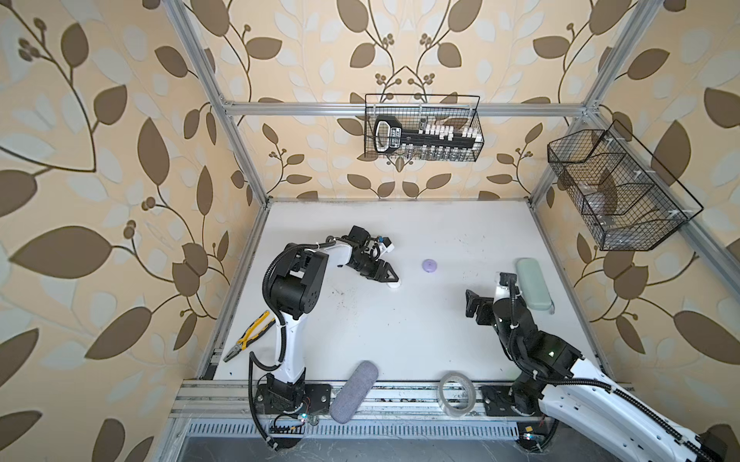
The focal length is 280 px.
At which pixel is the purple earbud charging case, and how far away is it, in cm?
(429, 265), 100.0 cm
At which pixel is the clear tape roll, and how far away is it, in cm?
(449, 410), 70.9 cm
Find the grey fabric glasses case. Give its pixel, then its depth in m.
(361, 380), 0.752 m
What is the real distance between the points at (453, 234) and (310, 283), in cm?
70.0
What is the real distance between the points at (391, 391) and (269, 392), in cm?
31.5
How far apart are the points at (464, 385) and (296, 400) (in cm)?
43.6
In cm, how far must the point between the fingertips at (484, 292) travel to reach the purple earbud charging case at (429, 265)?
24.4
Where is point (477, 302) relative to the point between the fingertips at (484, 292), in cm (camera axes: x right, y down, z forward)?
-4.8, 0.6, -8.5
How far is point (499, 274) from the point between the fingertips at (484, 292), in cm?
11.8
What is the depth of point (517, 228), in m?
1.134
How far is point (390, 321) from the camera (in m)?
0.894
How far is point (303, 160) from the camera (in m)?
1.107
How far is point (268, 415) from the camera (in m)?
0.734
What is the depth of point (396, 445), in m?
0.695
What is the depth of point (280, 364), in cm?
61.9
